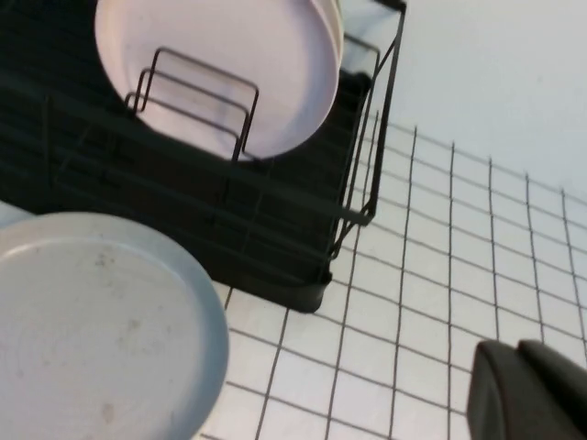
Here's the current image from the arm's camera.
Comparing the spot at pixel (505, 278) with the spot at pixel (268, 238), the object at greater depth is the spot at pixel (505, 278).
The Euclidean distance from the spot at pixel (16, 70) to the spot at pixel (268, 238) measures 23.9 cm.
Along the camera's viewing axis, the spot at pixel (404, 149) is 55.9 cm out.
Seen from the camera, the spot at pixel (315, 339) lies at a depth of 41.0 cm.
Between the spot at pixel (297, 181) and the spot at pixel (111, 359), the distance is 21.6 cm.
